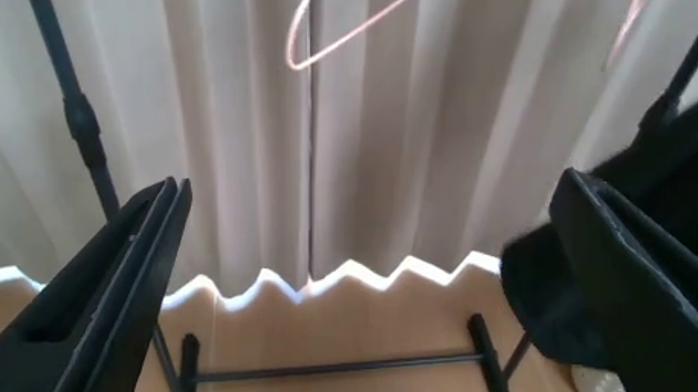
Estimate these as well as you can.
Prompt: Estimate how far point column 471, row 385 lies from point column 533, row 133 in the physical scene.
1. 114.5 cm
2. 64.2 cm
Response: 2

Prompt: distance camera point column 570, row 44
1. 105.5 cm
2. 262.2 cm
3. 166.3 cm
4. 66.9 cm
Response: 1

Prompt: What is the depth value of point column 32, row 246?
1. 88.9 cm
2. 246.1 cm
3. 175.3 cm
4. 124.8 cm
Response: 4

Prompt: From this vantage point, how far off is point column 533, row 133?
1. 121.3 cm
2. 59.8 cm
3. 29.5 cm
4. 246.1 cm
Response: 1

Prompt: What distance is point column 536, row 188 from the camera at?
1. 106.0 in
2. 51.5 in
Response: 2

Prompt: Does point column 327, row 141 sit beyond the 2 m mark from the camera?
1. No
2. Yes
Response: 1

